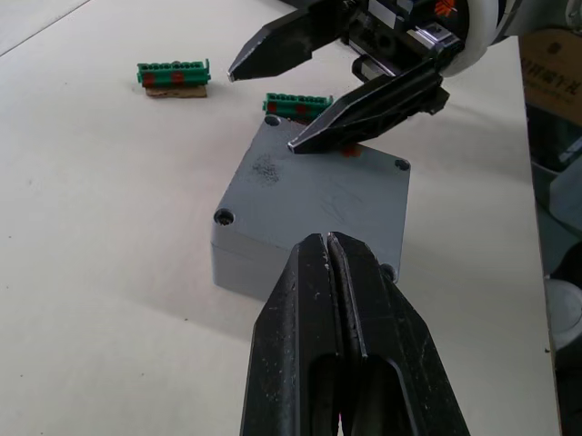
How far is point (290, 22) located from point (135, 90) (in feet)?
0.435

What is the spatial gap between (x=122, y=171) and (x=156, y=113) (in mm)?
54

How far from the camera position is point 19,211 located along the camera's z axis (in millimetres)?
187

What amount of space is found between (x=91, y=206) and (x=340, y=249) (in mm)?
168

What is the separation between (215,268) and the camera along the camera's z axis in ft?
0.548

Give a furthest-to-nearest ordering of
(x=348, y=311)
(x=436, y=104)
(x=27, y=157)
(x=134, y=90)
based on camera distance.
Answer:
(x=134, y=90)
(x=27, y=157)
(x=436, y=104)
(x=348, y=311)

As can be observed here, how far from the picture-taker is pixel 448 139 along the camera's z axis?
11.23 inches

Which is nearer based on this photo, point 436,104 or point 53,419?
point 53,419

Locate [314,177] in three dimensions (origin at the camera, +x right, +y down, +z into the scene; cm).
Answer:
(1.0, -1.7, 15.9)

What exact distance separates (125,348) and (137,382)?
1.6cm

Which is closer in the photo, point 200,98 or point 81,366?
point 81,366

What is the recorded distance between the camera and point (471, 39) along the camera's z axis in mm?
155

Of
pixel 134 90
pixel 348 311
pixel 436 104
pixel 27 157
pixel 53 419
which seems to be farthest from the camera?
pixel 134 90

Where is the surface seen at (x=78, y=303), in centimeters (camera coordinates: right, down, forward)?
(-10.0, 4.1, 16.7)

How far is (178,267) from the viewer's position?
0.611 feet

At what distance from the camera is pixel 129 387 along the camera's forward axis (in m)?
0.153

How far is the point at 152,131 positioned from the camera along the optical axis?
234 mm

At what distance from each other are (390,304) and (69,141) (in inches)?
8.84

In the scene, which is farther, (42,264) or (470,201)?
(470,201)

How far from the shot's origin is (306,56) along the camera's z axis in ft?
0.649

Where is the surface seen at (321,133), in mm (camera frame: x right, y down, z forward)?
(13, -37, 160)

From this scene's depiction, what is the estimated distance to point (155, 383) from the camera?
6.13 inches
